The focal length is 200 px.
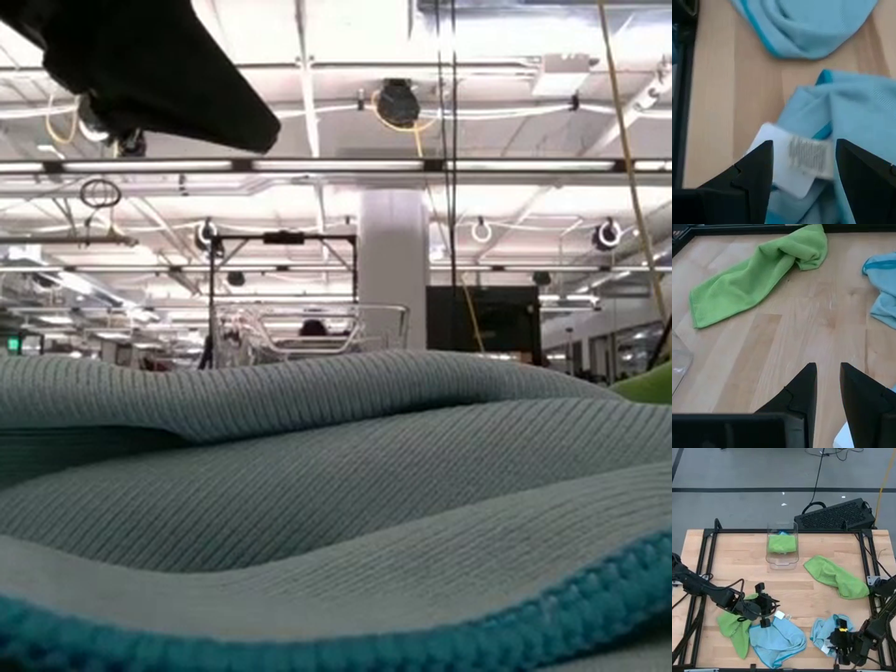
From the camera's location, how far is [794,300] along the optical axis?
1.208 feet

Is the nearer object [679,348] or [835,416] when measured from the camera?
[835,416]

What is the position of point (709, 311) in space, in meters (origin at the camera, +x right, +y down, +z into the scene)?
(-0.135, -0.044, 0.390)

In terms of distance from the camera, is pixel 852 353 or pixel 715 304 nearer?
pixel 852 353

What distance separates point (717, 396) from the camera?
283mm

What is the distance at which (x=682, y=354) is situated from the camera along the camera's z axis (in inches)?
13.49

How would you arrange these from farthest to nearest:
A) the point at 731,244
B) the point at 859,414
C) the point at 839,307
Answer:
1. the point at 731,244
2. the point at 839,307
3. the point at 859,414

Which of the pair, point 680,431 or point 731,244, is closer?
point 680,431

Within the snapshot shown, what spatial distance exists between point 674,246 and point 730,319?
1.114 ft

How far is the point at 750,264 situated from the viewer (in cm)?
38.3

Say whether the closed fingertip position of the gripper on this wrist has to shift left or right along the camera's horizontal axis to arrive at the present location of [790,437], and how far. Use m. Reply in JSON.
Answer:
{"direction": "left", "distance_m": 0.023}

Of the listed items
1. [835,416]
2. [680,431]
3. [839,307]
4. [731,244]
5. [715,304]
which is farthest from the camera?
[731,244]

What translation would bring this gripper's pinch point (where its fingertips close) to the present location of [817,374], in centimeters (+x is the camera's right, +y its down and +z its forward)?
(2.2, 3.3, 16.2)

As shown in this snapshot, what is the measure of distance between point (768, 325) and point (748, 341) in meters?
0.041

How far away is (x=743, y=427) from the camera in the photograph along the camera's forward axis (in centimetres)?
3.6

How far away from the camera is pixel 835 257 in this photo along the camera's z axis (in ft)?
1.396

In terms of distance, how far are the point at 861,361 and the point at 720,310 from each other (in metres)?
0.264

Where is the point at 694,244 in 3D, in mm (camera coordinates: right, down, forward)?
(-243, -249, 584)

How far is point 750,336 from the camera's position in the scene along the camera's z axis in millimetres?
337

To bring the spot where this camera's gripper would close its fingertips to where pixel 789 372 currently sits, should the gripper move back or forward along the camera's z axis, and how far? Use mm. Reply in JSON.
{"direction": "forward", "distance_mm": 174}

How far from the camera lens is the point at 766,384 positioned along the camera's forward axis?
0.278 m

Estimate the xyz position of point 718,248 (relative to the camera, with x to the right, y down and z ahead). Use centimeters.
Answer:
(-16.9, -22.9, 55.0)

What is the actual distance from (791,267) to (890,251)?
214mm

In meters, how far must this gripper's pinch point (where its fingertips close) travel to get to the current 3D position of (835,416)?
0.150

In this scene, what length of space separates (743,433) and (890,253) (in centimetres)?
46.1

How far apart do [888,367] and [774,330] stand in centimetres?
18.3

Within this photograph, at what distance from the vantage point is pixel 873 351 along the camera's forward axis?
0.271m
